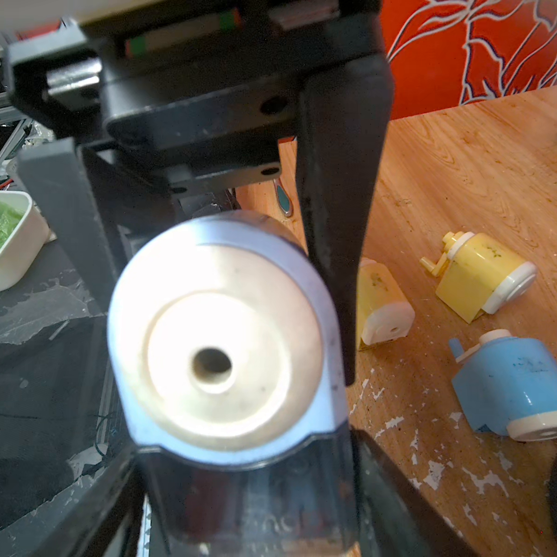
(1) What lateral offset do the fingertips have to make up to be aligned with the yellow sharpener at 487,275? Roughly is fine.
Solution: From here, 240mm to the right.
(2) How far away along the pointing direction is the yellow sharpener at 487,275 from the gripper fingertips? Roughly is fine.
Solution: About 219mm along the axis.
